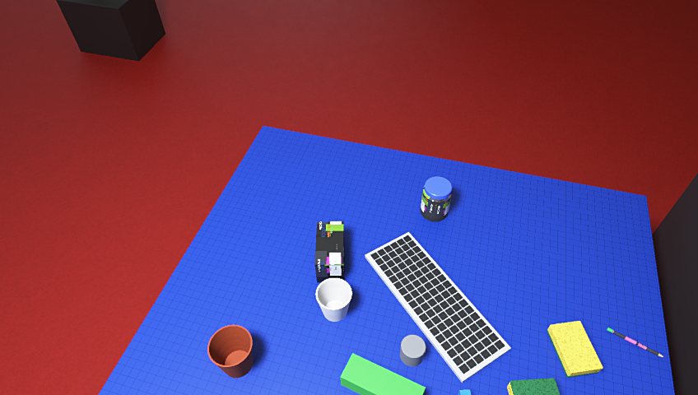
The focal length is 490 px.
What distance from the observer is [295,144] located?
1.460m

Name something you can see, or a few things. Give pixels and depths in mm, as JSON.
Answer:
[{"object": "cup", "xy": [333, 298], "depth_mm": 1104}, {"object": "sponge", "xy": [574, 349], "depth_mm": 1000}, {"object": "cylinder", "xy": [412, 350], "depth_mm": 986}, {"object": "keyboard", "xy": [438, 306], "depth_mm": 1081}]

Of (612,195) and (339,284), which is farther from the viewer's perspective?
(612,195)

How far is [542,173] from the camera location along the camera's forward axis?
2.207m

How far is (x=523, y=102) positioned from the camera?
8.338 feet

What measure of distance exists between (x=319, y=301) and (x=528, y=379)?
442 millimetres

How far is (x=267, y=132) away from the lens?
149.6cm

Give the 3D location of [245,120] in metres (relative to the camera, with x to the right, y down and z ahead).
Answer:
(-0.521, -0.388, 2.483)

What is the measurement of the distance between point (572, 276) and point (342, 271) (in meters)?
0.537

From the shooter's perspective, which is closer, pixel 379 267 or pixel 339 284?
pixel 339 284

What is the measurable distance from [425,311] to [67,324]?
136.8 cm

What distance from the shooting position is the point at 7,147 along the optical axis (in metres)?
2.378

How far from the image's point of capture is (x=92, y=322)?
5.770 feet

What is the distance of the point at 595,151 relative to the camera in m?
2.291

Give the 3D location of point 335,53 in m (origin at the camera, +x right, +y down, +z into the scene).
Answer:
(-0.079, -0.843, 2.873)

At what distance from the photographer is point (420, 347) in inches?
38.95

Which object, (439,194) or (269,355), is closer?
(269,355)

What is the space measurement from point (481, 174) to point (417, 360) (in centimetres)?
59.2
